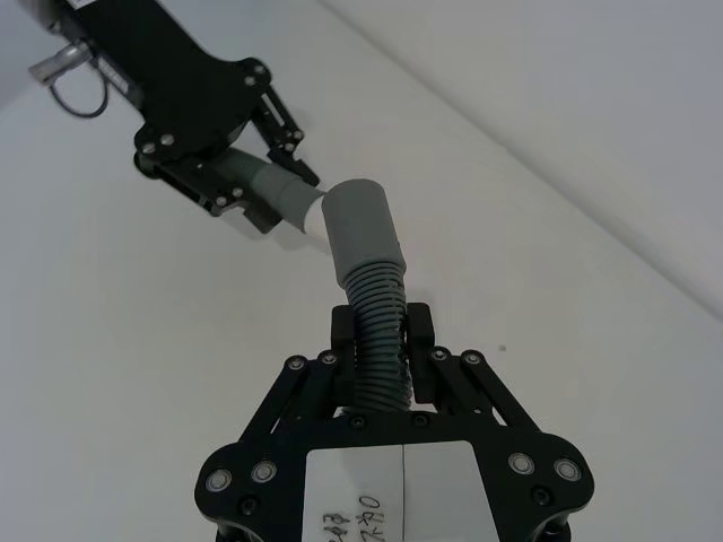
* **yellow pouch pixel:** No yellow pouch in view.
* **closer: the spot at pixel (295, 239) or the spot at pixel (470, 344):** spot at pixel (470, 344)
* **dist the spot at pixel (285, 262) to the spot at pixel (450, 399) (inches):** 7.5
